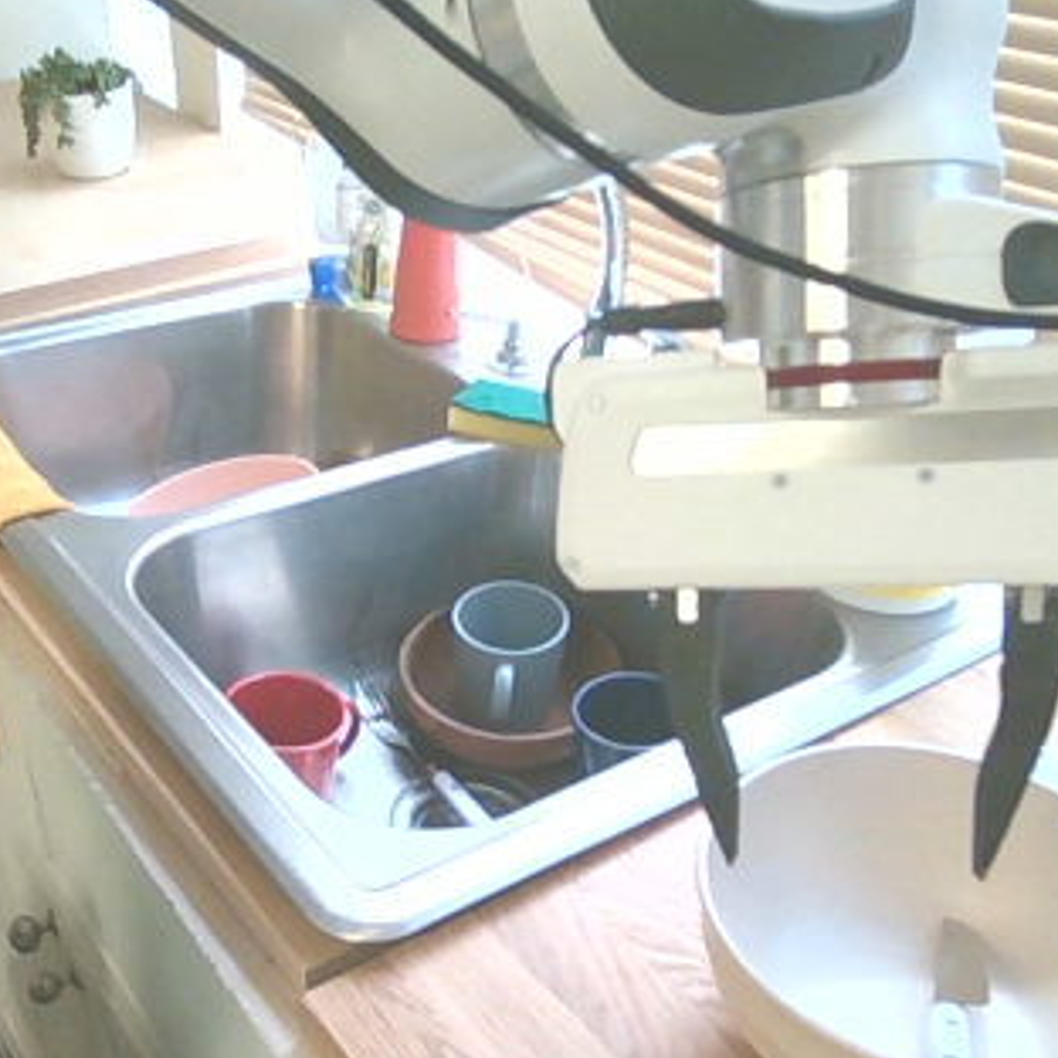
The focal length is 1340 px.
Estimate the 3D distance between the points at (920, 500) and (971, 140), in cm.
10.5
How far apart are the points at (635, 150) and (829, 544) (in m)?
0.140
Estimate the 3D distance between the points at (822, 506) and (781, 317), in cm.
6.4
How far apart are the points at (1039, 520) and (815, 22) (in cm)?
16.3
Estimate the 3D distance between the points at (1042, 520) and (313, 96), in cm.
26.4
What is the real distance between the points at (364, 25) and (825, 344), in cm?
17.2
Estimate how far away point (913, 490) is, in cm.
42.1
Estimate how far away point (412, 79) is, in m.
0.400
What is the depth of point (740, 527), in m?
0.446
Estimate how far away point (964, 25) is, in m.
0.383
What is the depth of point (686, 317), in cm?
45.2
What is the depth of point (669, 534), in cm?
45.7
